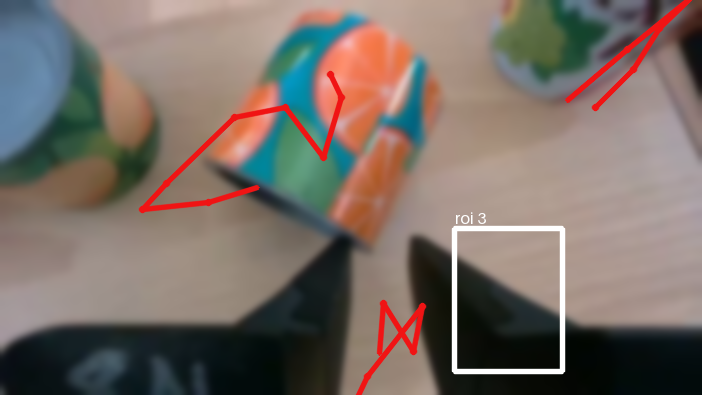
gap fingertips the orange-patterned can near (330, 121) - 4.4 cm
